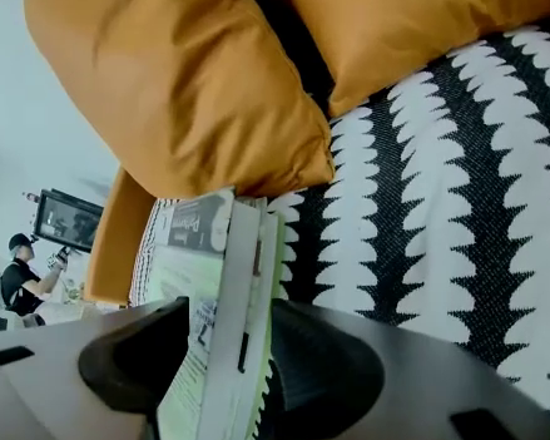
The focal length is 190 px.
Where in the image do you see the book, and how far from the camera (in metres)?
(219,298), 0.112 metres

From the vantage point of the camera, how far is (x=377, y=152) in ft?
0.476

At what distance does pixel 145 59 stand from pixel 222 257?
6.39 inches

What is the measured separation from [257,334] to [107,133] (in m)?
0.291

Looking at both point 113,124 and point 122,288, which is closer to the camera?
point 113,124

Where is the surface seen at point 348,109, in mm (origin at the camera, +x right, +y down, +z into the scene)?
(73, -100, 162)

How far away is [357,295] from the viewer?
128 mm

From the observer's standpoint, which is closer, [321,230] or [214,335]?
[214,335]

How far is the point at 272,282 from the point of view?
150mm

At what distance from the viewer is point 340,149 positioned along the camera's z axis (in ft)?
0.554

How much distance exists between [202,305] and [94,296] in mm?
706

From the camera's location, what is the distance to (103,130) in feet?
0.569

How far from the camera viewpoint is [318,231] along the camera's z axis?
0.157m

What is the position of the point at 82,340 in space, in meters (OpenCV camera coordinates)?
(-0.063, 0.044, 0.038)

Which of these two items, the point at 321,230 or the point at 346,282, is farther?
the point at 321,230

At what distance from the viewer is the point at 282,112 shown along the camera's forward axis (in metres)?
0.139

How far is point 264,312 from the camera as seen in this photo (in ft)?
0.473
